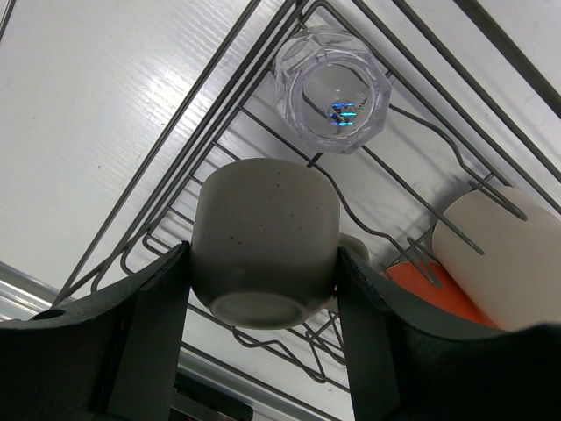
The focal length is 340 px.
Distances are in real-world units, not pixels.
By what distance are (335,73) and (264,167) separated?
129 millimetres

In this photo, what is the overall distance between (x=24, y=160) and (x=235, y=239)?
0.751 feet

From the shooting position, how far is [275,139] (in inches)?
9.93

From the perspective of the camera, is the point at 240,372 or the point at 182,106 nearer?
the point at 182,106

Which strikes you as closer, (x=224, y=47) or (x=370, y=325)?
(x=370, y=325)

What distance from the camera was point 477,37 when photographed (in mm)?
224

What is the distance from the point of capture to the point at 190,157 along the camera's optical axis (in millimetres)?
256

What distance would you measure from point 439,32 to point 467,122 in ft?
0.211

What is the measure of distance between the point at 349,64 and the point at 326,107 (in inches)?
3.81

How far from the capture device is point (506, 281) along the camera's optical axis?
19.2cm

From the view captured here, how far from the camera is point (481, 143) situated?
25.6 centimetres

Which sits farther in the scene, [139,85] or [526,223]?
[139,85]

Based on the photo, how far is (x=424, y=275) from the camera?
25.9 cm

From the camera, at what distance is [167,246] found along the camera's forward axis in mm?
292

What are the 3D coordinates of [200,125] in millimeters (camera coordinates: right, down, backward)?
(-56, -62, -244)

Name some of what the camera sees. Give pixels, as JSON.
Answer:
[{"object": "glass", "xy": [333, 74]}]

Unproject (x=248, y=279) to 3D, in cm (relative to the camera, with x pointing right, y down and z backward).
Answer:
(-1.1, 2.3, -11.8)

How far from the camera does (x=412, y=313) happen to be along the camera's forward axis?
3.08 inches
